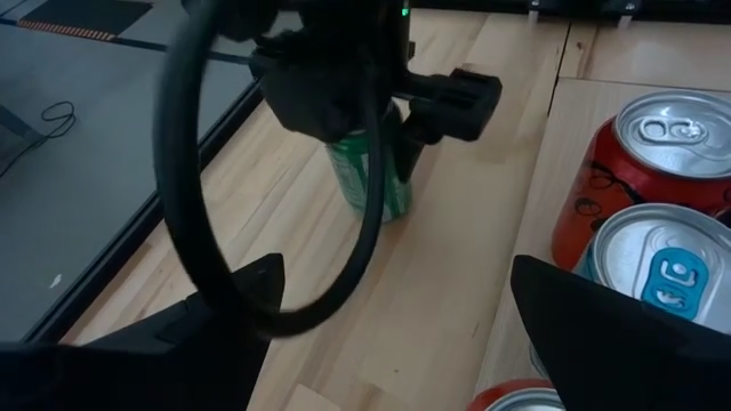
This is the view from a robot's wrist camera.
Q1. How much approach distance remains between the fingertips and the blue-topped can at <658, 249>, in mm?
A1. 20

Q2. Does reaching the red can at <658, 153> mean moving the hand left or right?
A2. right

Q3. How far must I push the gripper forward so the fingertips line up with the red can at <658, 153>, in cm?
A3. 6.4

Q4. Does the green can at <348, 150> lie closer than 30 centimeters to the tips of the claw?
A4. yep

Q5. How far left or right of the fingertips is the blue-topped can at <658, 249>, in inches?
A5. right 3.6

